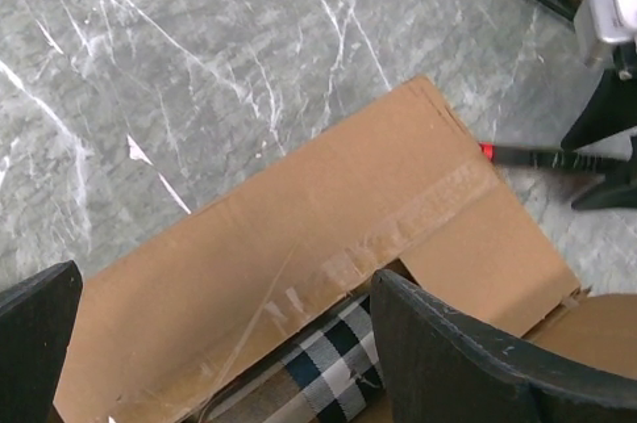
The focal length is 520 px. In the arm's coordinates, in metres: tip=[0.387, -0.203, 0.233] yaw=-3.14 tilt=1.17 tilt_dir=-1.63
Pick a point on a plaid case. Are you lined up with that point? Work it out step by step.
Plaid case: at (287, 405)
Spot straight below the gripper: (198, 316)
Gap right in the picture ≈ 0.060 m
Gap up in the picture ≈ -0.044 m
Picture right, in the arm's axes = (cos(yaw), sin(yaw)) = (cos(-3.14), sin(-3.14)) = (-1.000, -0.002)
Picture up, in the arm's axes = (-sin(yaw), cos(yaw)) = (0.002, -1.000)
Move = gap right · picture right + gap up · picture up = 0.060 · (-1.000, -0.002) + (-0.044) · (0.002, -1.000) = (-0.060, 0.044) m
Goal = tip + move = (0.387, -0.203) + (-0.060, 0.044) = (0.327, -0.159) m
Distance to move = √((-0.060)² + 0.044²) = 0.074 m
Lined up (within 0.02 m)? 0.074 ≥ 0.02, so no
